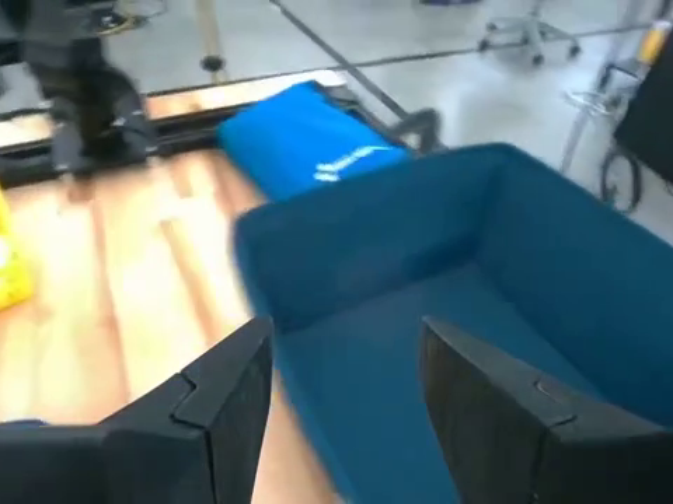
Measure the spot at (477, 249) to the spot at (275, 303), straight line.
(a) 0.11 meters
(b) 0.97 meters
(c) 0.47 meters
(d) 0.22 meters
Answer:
d
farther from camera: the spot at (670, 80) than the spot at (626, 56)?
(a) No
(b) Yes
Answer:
a
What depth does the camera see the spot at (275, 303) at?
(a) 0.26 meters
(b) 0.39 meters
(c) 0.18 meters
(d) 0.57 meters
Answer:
b
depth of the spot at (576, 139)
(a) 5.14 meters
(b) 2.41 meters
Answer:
b
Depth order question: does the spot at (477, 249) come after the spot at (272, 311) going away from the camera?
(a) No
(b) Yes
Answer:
b
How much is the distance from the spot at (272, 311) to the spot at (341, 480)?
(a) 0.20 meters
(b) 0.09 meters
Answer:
a
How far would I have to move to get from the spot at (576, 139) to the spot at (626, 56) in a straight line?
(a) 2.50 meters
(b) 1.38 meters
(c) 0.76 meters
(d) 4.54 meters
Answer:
b
